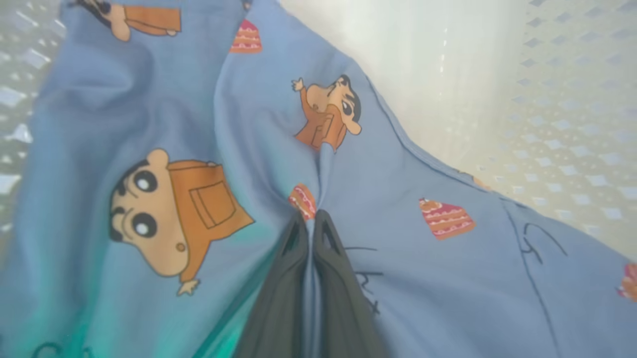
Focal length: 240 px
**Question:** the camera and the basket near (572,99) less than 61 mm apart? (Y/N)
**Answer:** N

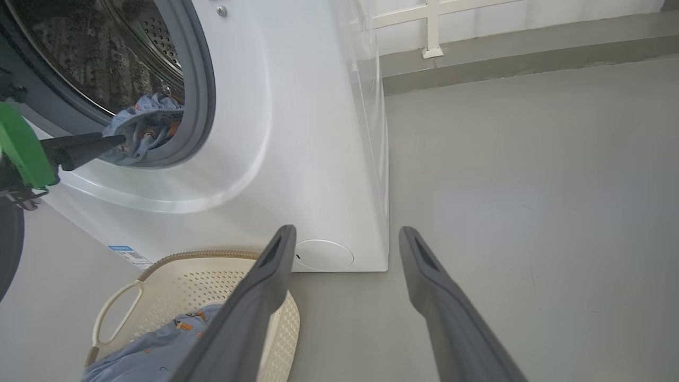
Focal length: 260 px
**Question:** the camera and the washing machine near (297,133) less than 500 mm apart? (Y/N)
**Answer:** Y

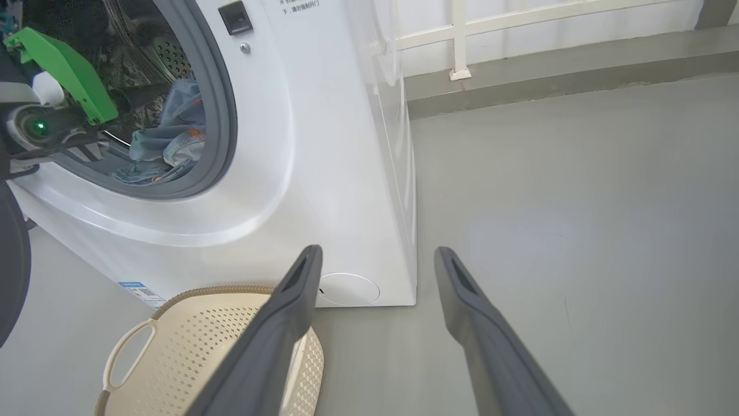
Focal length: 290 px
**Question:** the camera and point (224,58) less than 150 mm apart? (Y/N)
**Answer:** N

